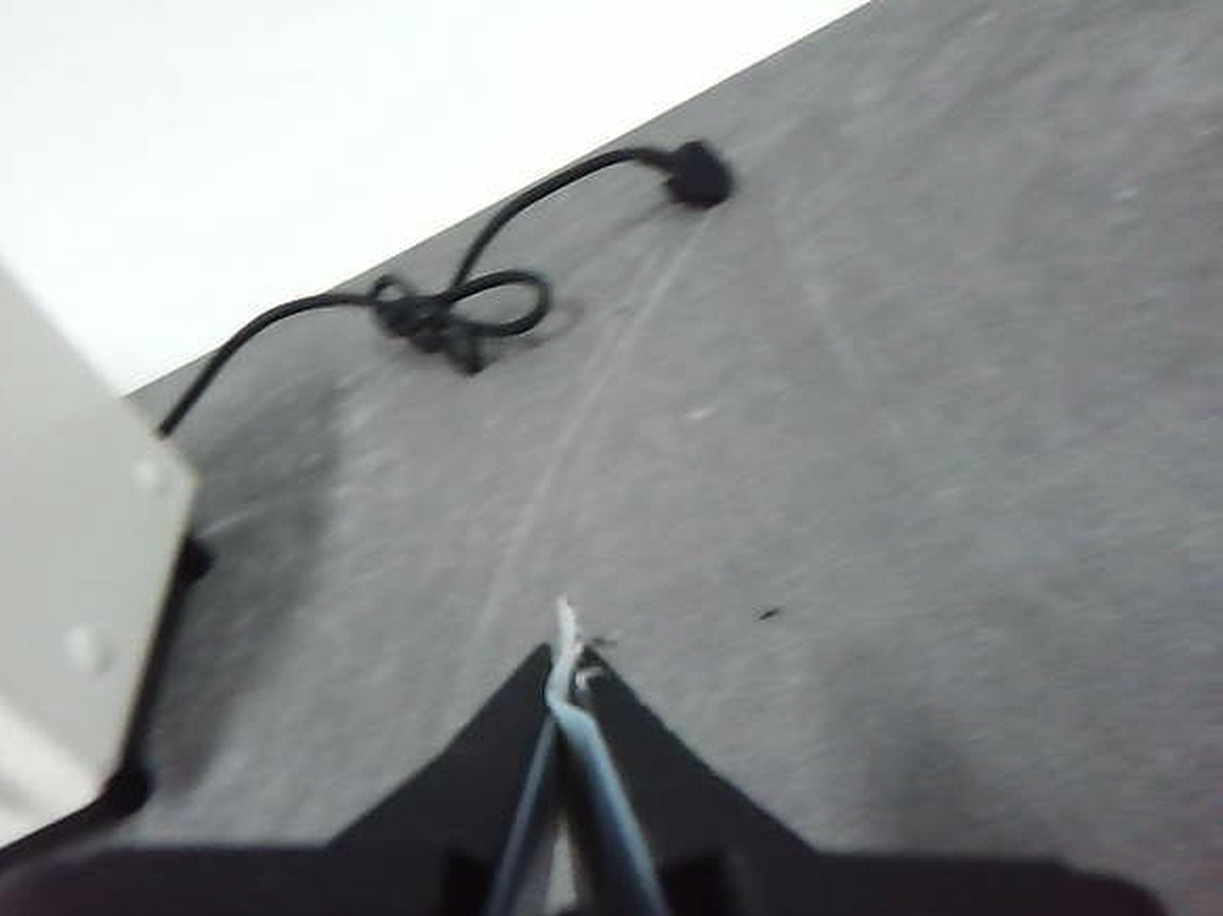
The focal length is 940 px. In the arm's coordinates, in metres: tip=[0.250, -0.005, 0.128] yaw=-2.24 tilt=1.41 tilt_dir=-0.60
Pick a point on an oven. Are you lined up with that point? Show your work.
Oven: at (5, 593)
Spot straight below the gripper: below the picture
Offset right in the picture ≈ -0.204 m
Offset up in the picture ≈ 0.142 m
Picture right, in the arm's axes = (cos(yaw), sin(yaw)) = (cos(-2.24), sin(-2.24)) = (-0.620, -0.784)
Picture up, in the arm's axes = (-sin(yaw), cos(yaw)) = (0.784, -0.620)
Move = offset right × picture right + offset up × picture up = -0.204 × (-0.620, -0.784) + 0.142 × (0.784, -0.620) = (0.238, 0.072) m
Goal = tip + move = (0.250, -0.005) + (0.238, 0.072) = (0.488, 0.067) m
Distance to move = √(0.238² + 0.072²) = 0.249 m
Lined up (within 0.02 m)? 0.249 ≥ 0.02, so no
